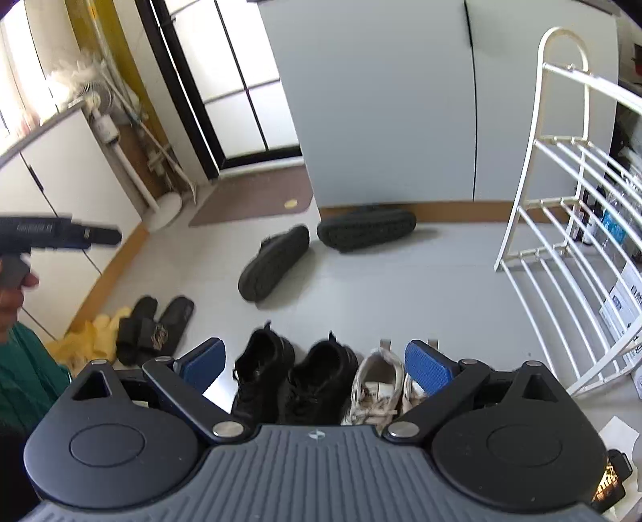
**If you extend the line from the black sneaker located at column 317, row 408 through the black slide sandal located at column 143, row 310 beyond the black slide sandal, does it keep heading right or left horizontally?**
Left

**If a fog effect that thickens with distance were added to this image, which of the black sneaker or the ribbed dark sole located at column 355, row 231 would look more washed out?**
The ribbed dark sole

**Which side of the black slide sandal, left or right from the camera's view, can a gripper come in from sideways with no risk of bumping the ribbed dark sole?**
Left

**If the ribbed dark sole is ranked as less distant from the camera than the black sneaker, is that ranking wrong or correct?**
Wrong

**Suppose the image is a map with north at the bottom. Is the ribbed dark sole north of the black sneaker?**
No

